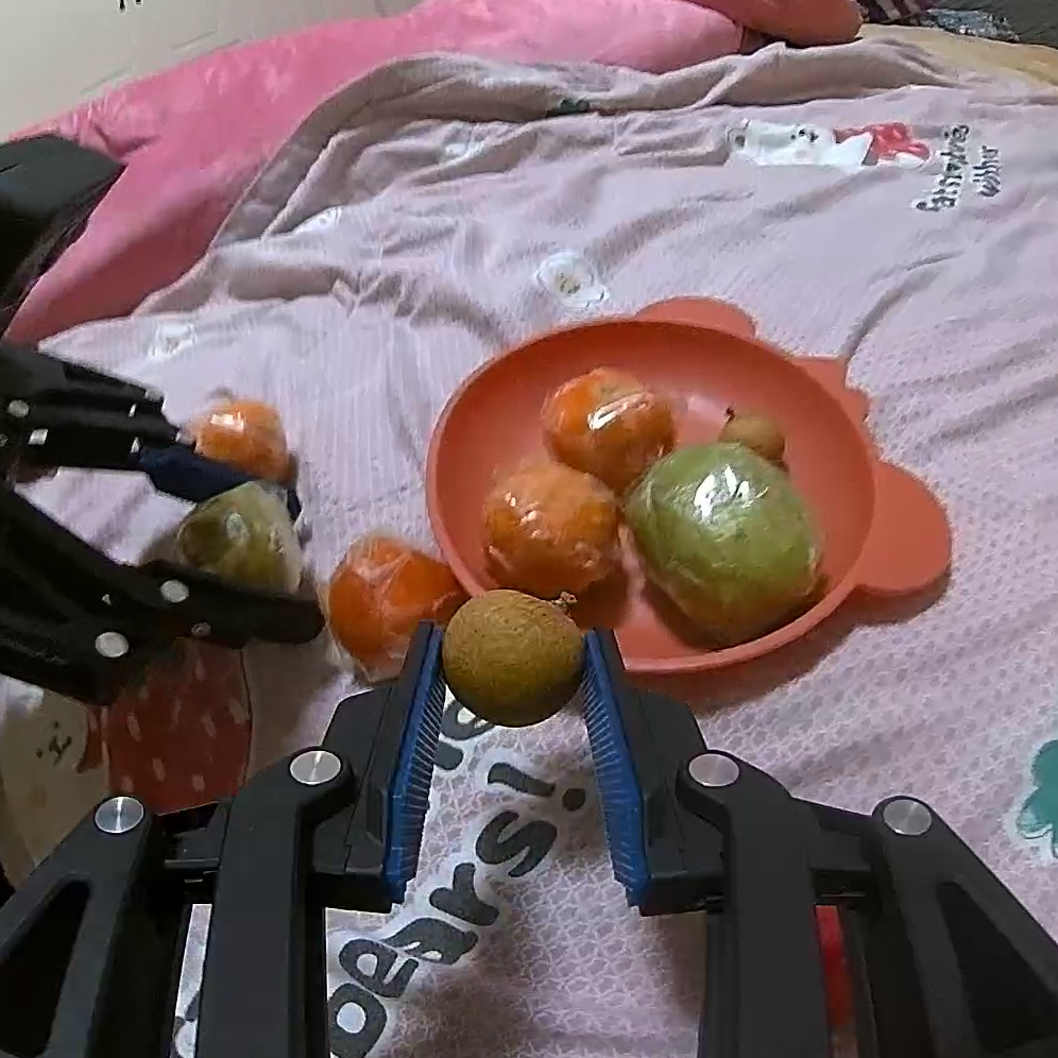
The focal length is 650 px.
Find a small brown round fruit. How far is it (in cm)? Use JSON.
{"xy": [512, 657], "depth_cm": 10.7}
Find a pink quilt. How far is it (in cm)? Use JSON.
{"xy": [574, 19], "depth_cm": 54.9}
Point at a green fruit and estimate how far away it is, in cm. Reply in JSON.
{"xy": [239, 540], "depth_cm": 17.9}
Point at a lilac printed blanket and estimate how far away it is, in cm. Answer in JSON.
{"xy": [999, 444], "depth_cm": 17.3}
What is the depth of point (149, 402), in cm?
21.3
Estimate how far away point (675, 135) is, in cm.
41.0
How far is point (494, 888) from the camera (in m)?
0.128
